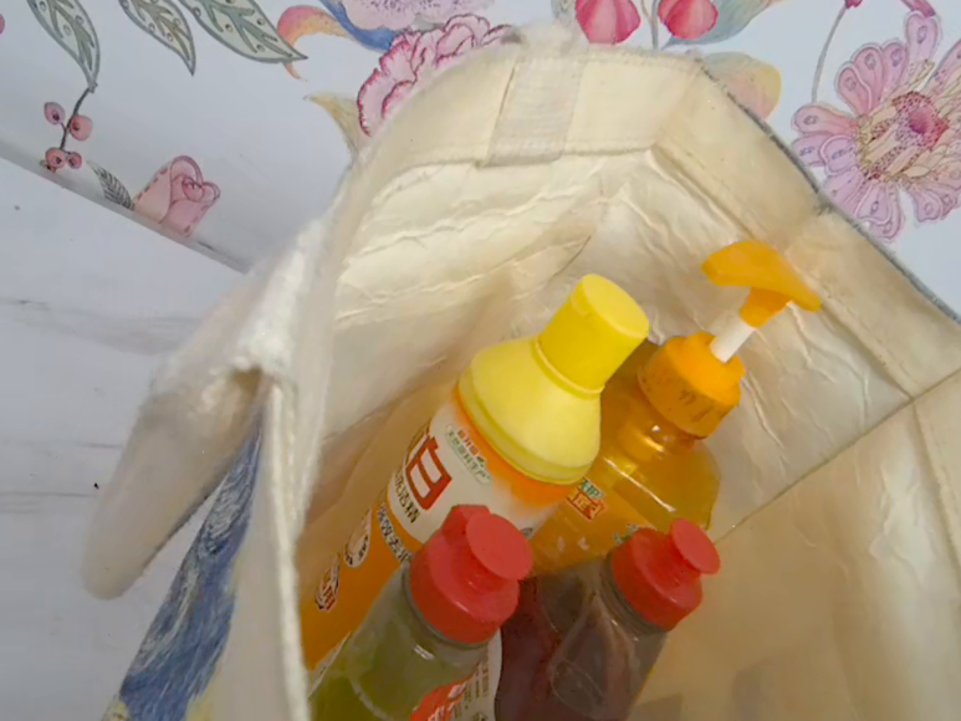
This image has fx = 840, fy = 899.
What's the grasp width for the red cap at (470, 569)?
The estimated width of the red cap at (470, 569) is 2.8 centimeters.
